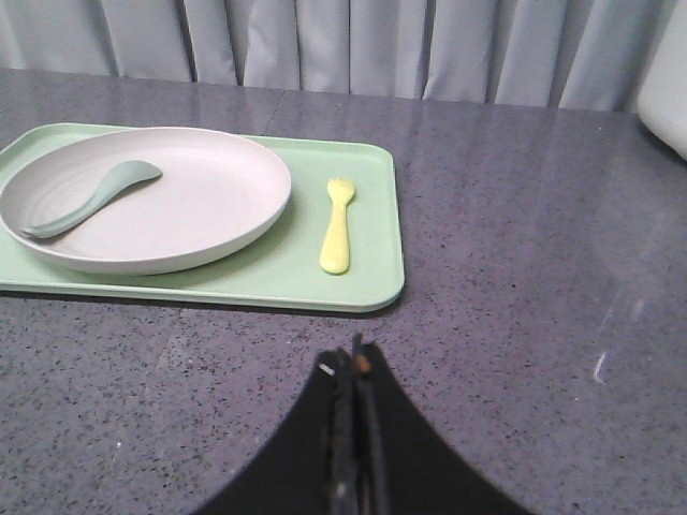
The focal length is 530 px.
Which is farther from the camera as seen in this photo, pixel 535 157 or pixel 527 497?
pixel 535 157

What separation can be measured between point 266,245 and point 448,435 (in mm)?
206

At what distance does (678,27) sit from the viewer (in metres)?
0.574

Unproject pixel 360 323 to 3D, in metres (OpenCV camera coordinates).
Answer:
(0.014, 0.053, 0.355)

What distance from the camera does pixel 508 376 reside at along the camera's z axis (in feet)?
1.063

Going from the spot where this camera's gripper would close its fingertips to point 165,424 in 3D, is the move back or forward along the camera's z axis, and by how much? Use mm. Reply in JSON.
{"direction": "forward", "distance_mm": 166}

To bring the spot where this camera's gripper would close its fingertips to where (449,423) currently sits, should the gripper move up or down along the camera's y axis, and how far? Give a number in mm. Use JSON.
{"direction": "down", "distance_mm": 66}

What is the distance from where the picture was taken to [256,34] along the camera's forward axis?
708 millimetres

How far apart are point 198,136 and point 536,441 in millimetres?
408

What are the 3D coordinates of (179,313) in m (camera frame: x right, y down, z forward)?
(-0.107, 0.046, 0.355)

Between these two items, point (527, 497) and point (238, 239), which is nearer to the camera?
point (527, 497)

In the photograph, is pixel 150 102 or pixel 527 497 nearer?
pixel 527 497

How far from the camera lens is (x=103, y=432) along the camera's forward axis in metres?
0.277

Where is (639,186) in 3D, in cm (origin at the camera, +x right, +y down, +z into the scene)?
(30.8, -6.1, 54.9)

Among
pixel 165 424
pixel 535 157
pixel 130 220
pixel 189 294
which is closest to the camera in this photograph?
pixel 165 424

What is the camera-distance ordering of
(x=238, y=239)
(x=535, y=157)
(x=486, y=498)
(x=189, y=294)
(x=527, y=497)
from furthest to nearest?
(x=535, y=157) → (x=238, y=239) → (x=189, y=294) → (x=527, y=497) → (x=486, y=498)

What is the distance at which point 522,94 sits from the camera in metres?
0.732

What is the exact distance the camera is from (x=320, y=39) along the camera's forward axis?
703mm

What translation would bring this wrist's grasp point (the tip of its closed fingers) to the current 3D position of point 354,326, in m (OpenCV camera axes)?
(0.007, 0.023, 0.236)

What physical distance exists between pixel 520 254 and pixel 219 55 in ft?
1.648

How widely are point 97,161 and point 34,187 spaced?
6.5cm

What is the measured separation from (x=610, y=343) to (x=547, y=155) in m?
0.309

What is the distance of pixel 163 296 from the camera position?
0.352 m

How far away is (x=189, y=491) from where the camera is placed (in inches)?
9.98

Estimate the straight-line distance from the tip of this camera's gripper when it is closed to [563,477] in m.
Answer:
0.207

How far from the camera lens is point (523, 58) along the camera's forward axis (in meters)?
0.703

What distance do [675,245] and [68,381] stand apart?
0.475 meters
